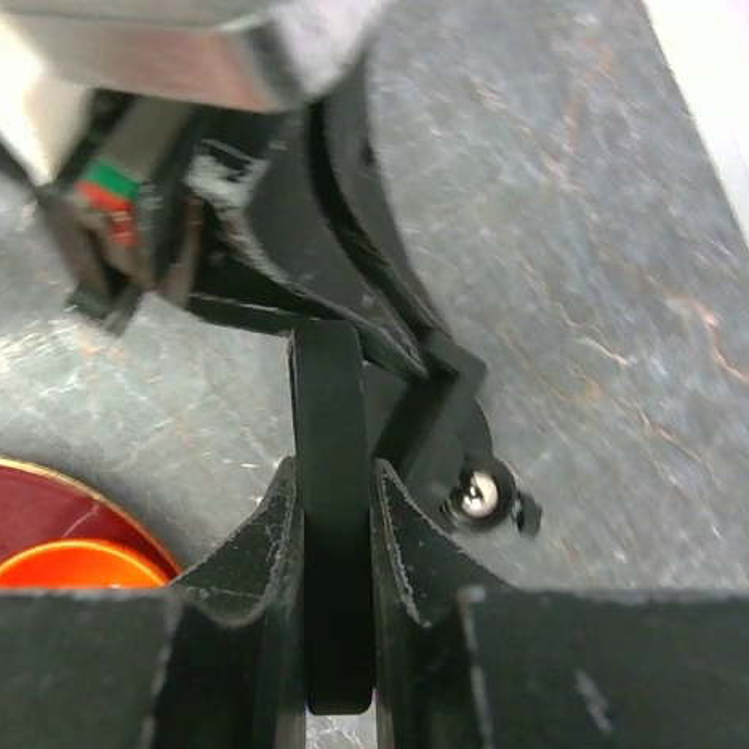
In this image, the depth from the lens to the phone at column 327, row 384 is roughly 11.4 cm.
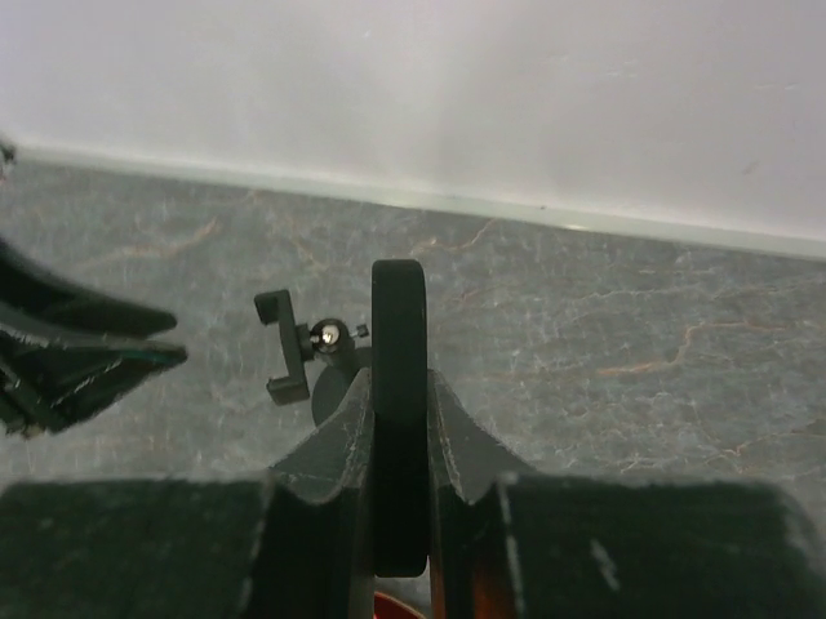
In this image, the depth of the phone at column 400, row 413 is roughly 10.8 cm.
